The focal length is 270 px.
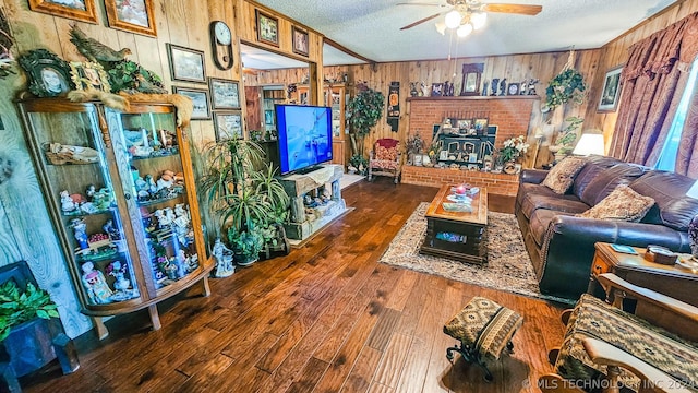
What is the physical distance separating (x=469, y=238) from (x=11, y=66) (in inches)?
128

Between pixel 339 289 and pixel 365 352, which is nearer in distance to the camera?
pixel 365 352

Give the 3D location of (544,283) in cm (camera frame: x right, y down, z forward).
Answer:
(152, 67, 212)

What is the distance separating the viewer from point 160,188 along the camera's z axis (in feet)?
6.13

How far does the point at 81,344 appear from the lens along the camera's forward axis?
1.70 meters

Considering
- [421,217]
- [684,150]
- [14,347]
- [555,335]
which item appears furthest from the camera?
[421,217]

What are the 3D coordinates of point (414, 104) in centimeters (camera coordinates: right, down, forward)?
(136, -190, 566)

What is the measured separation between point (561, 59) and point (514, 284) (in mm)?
4470

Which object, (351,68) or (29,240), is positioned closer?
(29,240)

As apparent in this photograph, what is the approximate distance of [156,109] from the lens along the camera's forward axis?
1.69 metres

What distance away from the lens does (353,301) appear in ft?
6.82

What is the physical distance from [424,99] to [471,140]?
4.04 feet

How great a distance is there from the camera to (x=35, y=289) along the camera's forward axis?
1.45m

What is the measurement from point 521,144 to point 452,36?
241cm

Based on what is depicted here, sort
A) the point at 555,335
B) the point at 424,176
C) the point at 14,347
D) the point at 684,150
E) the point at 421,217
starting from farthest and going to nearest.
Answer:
1. the point at 424,176
2. the point at 421,217
3. the point at 684,150
4. the point at 555,335
5. the point at 14,347

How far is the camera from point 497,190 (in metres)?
5.04

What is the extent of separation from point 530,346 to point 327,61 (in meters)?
5.80

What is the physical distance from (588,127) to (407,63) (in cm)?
338

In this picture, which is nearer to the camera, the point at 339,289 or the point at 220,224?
the point at 339,289

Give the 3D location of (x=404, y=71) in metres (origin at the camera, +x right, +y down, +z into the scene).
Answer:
(1.15, -2.60, 5.71)

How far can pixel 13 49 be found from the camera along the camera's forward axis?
4.49 ft

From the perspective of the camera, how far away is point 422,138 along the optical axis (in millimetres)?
5742

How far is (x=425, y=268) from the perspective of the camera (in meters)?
2.53
